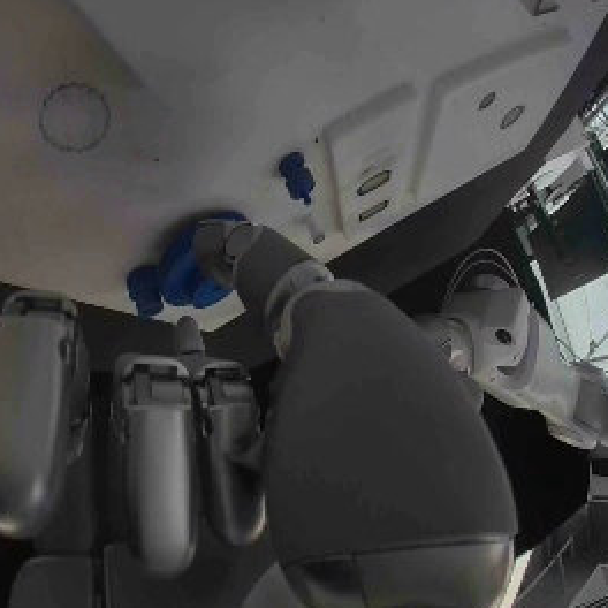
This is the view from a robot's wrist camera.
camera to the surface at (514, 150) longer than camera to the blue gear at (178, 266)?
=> yes
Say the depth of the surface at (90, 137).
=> 8.4 cm
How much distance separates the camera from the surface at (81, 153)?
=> 8.6 cm
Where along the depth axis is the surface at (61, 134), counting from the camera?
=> 7.6 cm
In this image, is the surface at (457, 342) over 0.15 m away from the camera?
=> yes
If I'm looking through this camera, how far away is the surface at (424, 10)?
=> 10.3 cm
